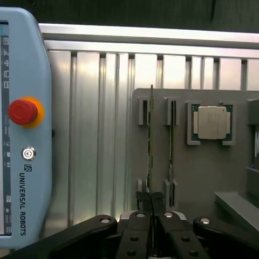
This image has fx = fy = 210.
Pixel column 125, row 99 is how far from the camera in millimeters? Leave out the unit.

298

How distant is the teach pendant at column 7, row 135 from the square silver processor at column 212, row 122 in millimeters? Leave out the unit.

259

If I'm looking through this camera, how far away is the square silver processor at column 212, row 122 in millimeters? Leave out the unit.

273

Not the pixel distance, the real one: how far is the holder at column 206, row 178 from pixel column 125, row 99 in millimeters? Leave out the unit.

157

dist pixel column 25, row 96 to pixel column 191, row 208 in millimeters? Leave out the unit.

259

